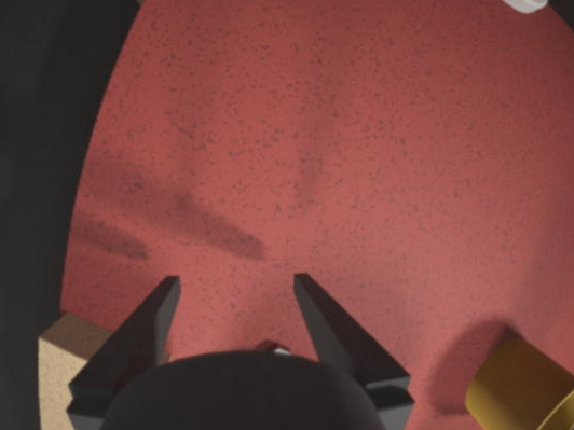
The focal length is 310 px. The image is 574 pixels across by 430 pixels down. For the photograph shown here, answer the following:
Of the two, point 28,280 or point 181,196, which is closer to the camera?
point 181,196

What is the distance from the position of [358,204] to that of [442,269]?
0.084 m

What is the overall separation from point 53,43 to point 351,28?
44.4 centimetres

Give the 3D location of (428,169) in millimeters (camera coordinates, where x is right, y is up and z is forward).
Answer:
(96, 32, 196)

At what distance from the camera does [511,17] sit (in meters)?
0.191

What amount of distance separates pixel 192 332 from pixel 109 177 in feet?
0.378

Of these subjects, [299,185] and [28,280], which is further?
[28,280]

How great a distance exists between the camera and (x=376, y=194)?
0.193 meters

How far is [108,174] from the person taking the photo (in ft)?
0.557

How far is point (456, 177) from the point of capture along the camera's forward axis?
19.9 centimetres

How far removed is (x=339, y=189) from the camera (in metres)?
0.190

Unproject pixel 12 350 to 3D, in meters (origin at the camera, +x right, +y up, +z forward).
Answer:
(-0.536, -0.259, 0.397)

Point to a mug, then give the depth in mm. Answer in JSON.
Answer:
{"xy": [525, 401], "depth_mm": 164}

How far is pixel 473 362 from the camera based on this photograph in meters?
0.226

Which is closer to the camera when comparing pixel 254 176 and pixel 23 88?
pixel 254 176

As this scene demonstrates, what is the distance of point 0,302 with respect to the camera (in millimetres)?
356

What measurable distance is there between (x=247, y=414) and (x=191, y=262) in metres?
0.159

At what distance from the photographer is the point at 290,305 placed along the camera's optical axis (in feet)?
0.641
